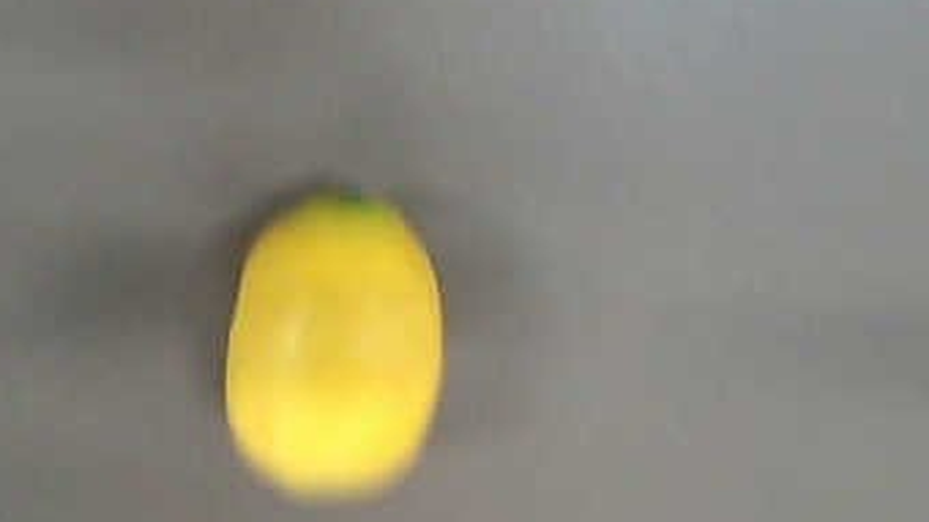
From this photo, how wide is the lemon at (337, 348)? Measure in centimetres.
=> 5.9 cm
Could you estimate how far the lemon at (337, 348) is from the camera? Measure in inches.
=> 10.9 in
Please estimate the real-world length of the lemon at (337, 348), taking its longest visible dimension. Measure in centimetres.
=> 8.7 cm
